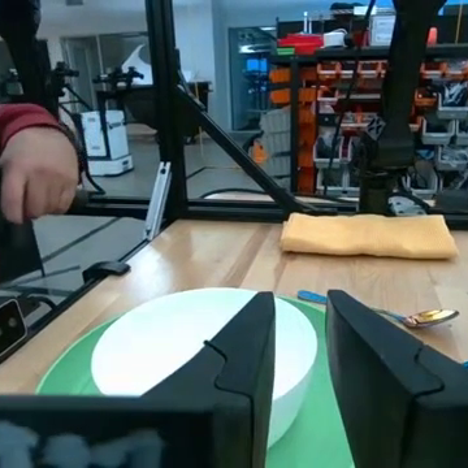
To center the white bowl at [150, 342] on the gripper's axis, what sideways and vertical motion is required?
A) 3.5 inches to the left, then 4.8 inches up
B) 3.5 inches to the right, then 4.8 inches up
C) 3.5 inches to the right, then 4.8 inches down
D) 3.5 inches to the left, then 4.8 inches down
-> D) 3.5 inches to the left, then 4.8 inches down
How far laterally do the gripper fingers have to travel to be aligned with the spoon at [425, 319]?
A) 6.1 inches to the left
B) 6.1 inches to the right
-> B) 6.1 inches to the right
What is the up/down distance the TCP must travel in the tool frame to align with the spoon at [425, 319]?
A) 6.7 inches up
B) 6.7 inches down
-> B) 6.7 inches down
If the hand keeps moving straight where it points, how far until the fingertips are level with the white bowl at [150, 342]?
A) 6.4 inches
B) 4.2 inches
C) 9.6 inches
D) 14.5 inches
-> A) 6.4 inches
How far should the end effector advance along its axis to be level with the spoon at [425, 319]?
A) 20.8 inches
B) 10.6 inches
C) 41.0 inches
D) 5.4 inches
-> B) 10.6 inches
